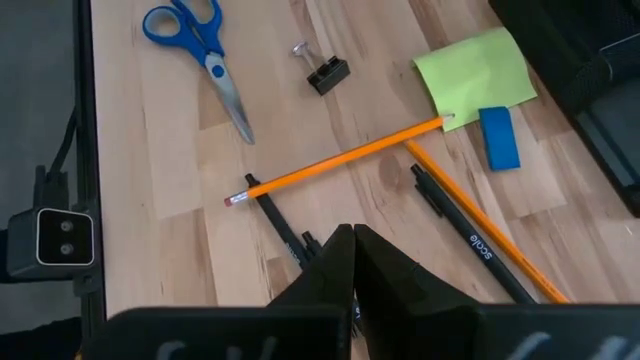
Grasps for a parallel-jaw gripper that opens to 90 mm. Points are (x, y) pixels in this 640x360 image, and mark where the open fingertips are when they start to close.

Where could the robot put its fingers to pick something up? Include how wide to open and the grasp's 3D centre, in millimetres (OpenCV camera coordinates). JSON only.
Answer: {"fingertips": [[310, 51], [351, 100]], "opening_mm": 63, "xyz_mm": [3, -92, 280]}

